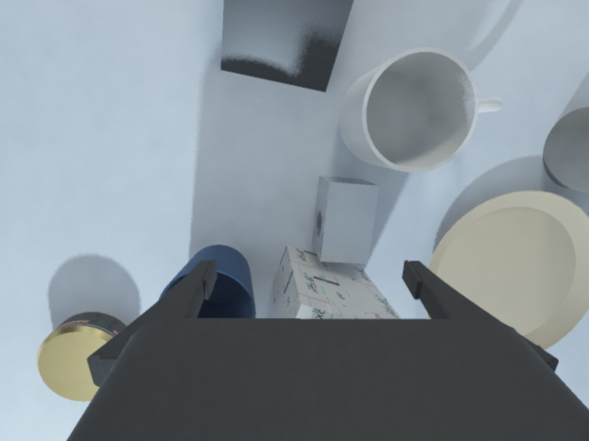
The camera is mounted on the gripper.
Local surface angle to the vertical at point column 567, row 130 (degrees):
3 degrees
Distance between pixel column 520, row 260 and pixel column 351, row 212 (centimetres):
21.7cm
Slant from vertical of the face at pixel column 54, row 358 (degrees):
90 degrees
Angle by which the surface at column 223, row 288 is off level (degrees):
0 degrees
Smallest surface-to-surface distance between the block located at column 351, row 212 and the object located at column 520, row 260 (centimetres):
7.7cm
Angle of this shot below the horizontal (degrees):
75 degrees
